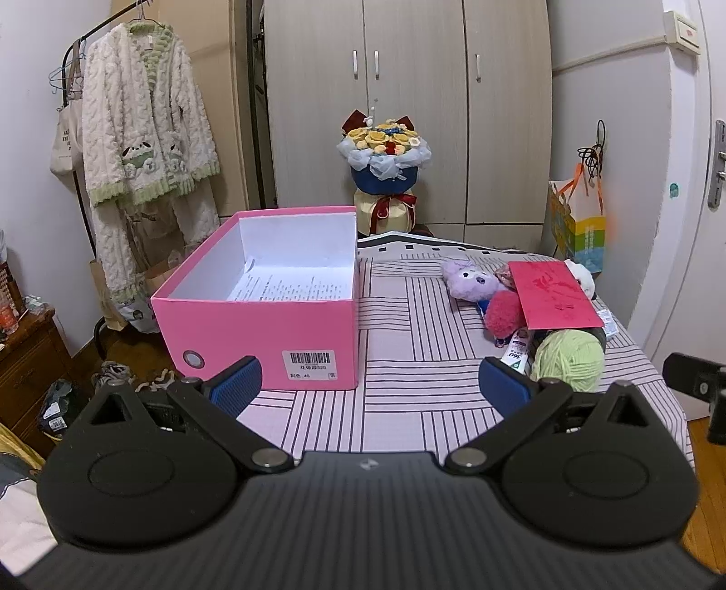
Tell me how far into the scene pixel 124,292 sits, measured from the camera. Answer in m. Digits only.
0.921
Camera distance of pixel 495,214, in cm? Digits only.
123.8
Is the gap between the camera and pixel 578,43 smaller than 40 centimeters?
No
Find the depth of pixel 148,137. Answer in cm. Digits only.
86.0
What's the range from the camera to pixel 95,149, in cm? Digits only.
69.6
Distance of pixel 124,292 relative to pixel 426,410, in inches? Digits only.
41.8
